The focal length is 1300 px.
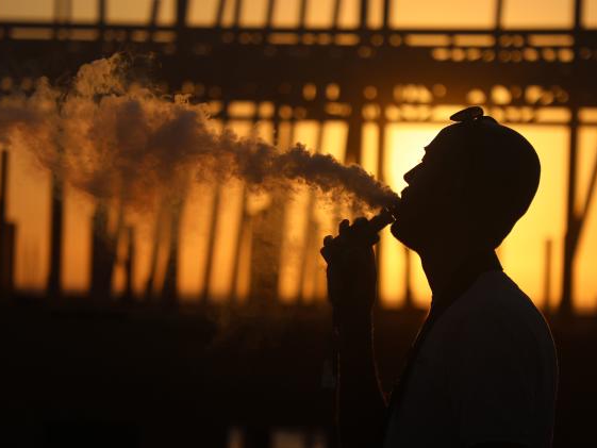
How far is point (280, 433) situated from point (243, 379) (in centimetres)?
136

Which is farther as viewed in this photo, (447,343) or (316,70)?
(316,70)

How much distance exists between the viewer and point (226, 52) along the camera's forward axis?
1947 centimetres

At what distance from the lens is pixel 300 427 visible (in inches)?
688

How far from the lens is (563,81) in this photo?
19.3 meters

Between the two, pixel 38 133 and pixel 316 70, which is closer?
pixel 38 133

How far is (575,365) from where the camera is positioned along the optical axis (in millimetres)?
17720

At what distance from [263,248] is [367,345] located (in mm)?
13388

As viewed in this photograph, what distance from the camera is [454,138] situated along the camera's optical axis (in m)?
3.06

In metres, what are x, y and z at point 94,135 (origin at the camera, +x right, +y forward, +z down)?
(-0.95, 6.07, -0.41)

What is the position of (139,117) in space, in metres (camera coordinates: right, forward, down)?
(-0.70, 5.74, -0.47)

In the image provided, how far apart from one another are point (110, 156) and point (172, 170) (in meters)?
0.30

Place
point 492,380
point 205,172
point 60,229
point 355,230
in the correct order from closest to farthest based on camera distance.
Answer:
point 492,380
point 355,230
point 205,172
point 60,229

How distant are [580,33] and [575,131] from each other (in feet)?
8.27

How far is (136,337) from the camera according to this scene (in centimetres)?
1850

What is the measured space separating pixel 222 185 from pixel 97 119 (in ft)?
2.35

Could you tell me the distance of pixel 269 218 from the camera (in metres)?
11.6

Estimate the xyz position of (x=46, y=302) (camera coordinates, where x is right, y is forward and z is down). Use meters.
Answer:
(-4.44, 22.95, 1.39)

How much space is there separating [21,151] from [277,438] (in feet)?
39.5

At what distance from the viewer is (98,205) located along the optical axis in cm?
739

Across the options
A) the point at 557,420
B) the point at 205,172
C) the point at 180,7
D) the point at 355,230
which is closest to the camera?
the point at 355,230

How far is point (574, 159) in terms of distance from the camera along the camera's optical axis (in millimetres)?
22502

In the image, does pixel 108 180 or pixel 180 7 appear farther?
pixel 180 7
